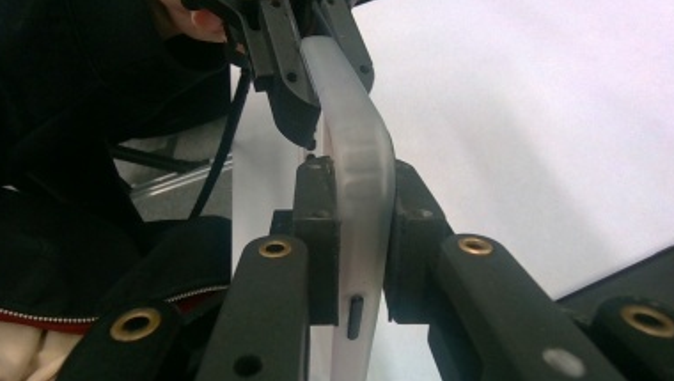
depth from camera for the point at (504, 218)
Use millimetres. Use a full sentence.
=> The distance between the lens and the point at (504, 218) is 247 millimeters.
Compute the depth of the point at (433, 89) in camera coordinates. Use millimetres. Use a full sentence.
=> In camera coordinates, the point at (433, 89) has a depth of 348 millimeters.
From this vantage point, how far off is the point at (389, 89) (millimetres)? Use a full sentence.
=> Judging by eye, the point at (389, 89) is 367 millimeters from the camera.
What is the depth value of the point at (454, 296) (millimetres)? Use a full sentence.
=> The distance between the lens and the point at (454, 296) is 68 millimeters.
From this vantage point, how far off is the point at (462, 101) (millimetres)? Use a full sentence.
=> From where the picture was taken, the point at (462, 101) is about 328 millimeters away.
